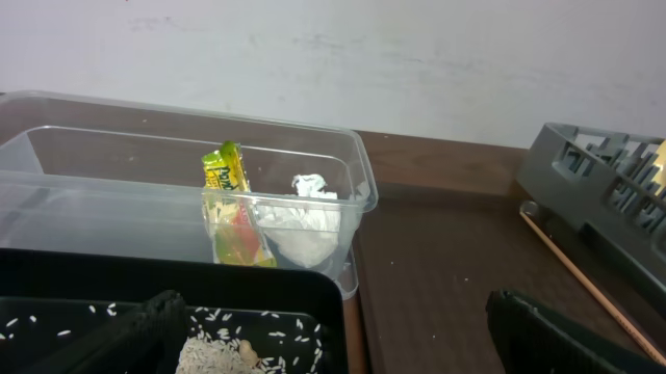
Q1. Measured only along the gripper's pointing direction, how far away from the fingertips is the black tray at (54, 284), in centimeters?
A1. The forward distance from the fingertips along the tool axis to the black tray at (54, 284) is 11.8 cm.

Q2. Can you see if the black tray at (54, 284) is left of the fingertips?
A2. Yep.

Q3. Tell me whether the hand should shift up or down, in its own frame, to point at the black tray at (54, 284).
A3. In the gripper frame, the vertical direction toward the black tray at (54, 284) is down.

